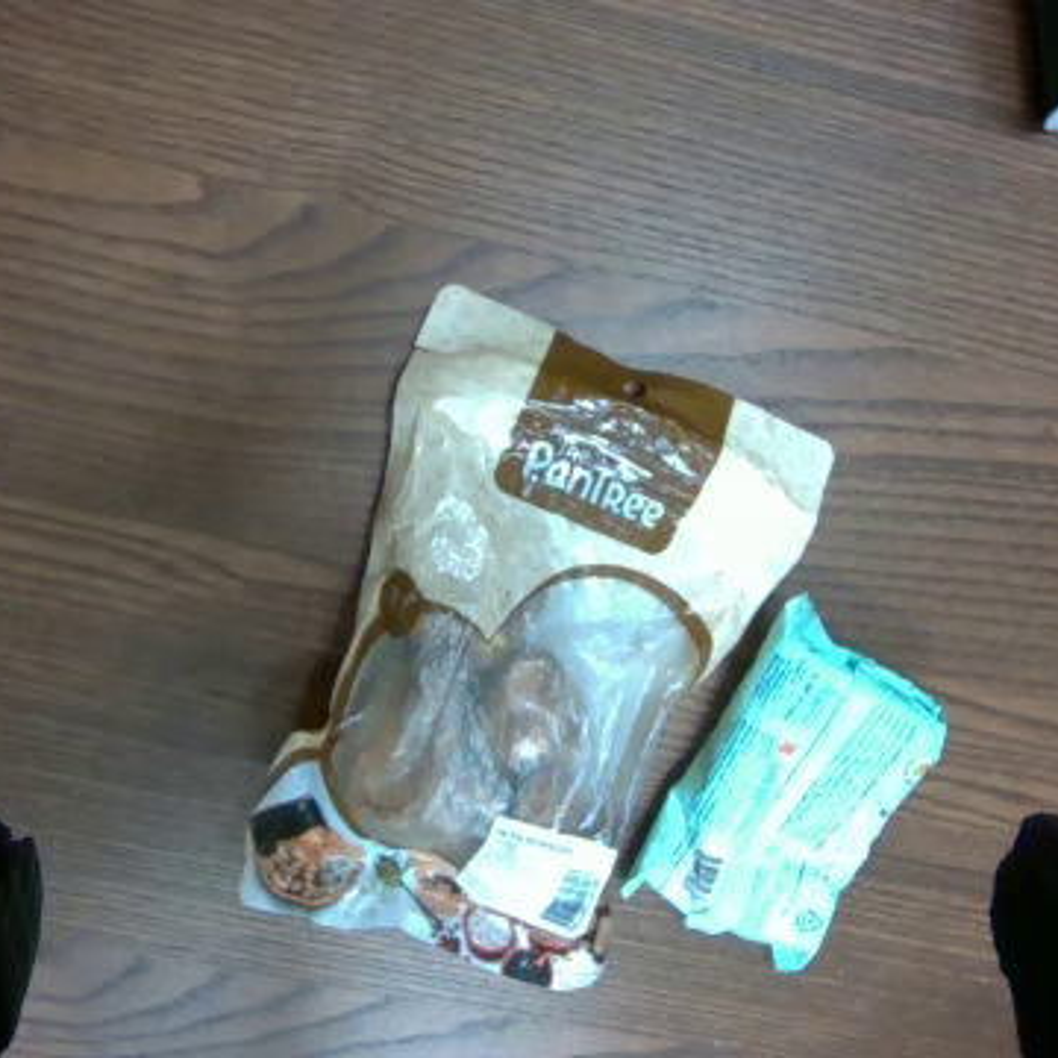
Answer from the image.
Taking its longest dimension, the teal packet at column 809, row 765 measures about 11.6 cm.
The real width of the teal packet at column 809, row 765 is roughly 7.0 cm.
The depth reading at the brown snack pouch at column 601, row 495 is 33.5 cm.
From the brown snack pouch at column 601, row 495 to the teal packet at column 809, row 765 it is 12.2 cm.
